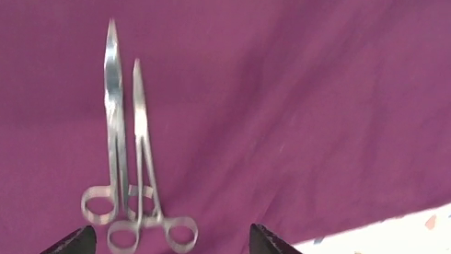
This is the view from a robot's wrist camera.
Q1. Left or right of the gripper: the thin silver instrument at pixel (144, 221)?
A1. left

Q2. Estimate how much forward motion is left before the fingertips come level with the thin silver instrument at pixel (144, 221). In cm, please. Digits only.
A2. 7.0

